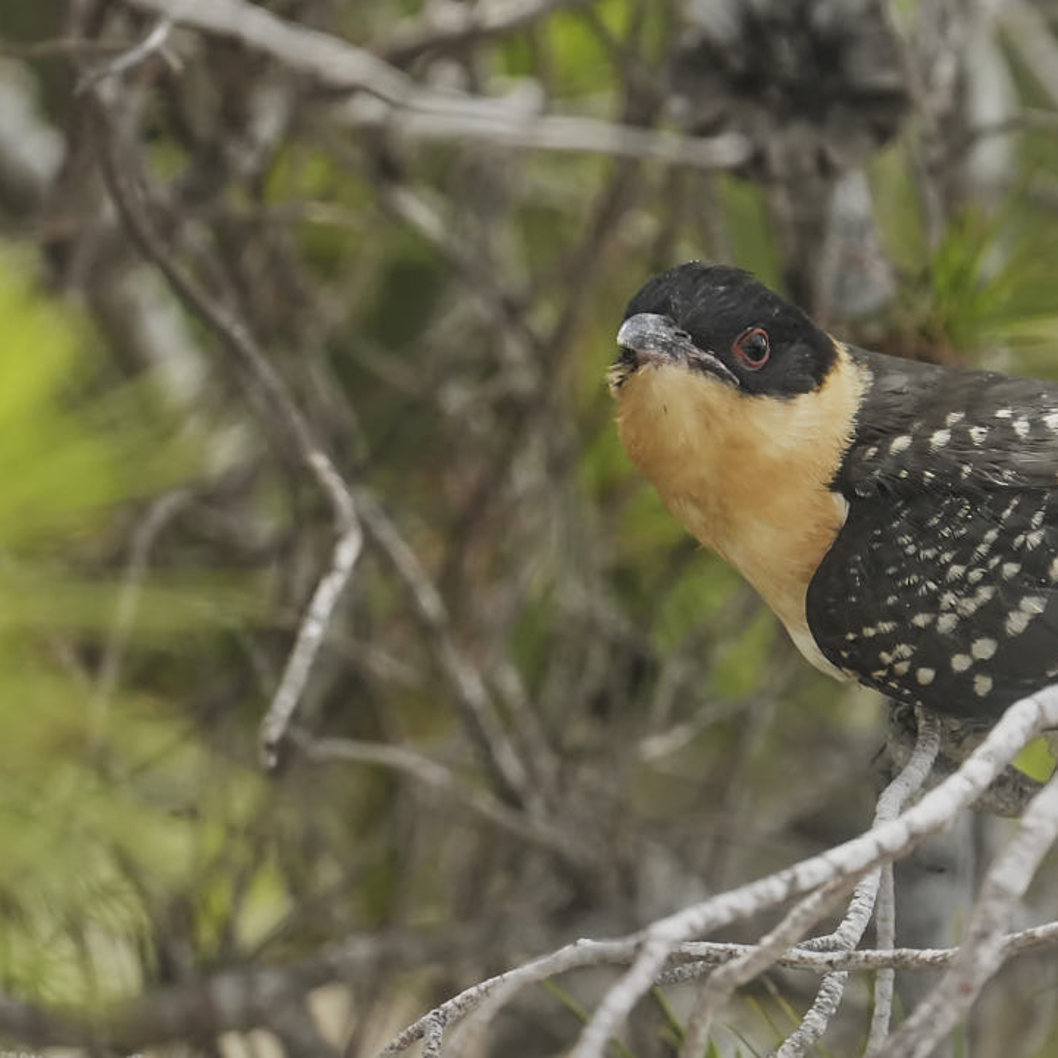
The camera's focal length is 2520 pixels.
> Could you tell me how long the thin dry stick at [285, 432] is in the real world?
204mm
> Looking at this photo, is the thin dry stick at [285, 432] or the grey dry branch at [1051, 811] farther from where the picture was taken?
the thin dry stick
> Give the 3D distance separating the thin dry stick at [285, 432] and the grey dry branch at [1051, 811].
391mm
